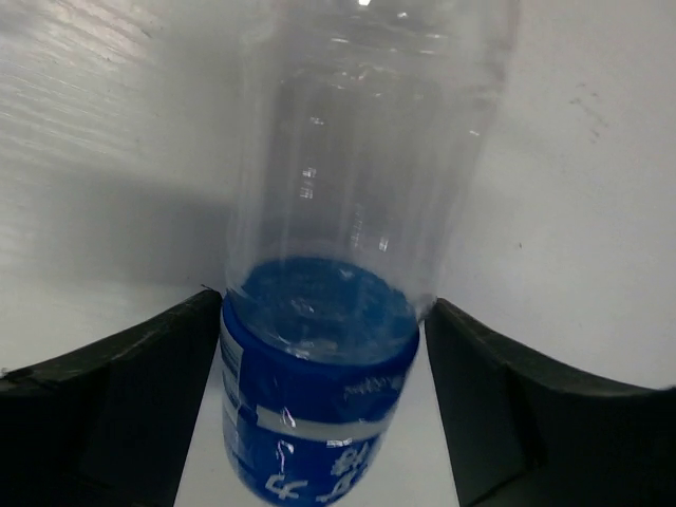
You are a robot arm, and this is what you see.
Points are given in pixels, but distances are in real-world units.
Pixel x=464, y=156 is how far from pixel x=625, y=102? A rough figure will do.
0.08m
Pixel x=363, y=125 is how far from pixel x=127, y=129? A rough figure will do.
0.08m
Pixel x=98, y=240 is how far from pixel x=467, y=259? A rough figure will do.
0.15m
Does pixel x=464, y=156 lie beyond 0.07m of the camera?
yes
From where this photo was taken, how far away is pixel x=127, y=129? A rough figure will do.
0.13m
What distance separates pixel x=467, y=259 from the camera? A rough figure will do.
0.19m
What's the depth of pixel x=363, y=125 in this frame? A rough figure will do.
0.15m
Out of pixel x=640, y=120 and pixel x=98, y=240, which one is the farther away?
pixel x=640, y=120
